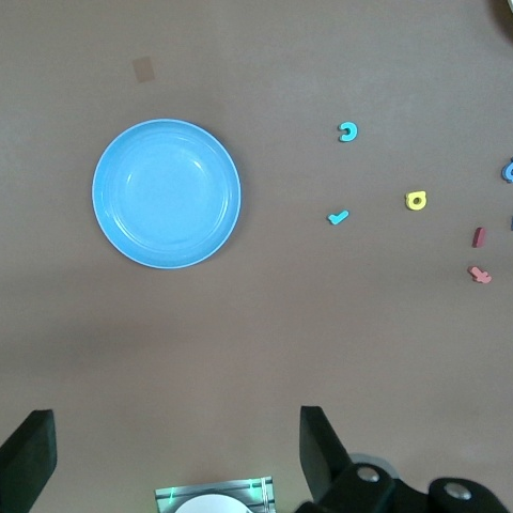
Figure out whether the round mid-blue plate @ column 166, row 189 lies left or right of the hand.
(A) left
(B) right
A

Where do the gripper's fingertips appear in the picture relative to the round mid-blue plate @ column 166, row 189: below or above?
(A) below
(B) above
A

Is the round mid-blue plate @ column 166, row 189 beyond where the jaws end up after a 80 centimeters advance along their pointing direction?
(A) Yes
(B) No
B

